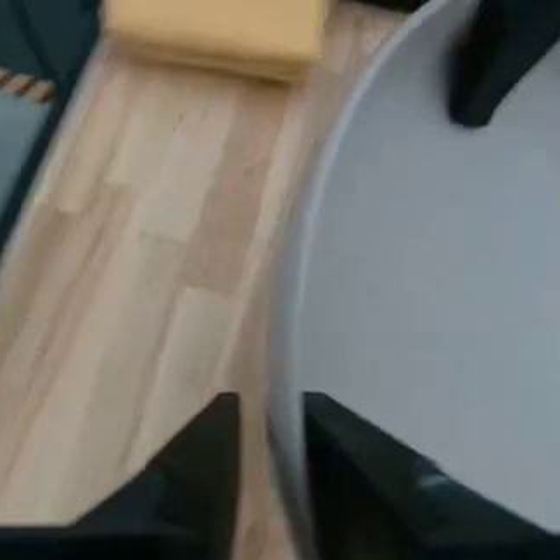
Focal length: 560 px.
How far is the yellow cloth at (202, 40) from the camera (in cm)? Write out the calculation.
Physical span ≈ 17.9 cm
Edges: (114, 40), (320, 40)
Span in pixels = 320 − 114 = 206 px
Distance from the camera = focal length × physical span ÷ span in pixels = 560 × 17.9 ÷ 206 = 48.7 cm
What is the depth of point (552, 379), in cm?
15.9
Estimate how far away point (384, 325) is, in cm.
13.3
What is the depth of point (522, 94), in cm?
15.0
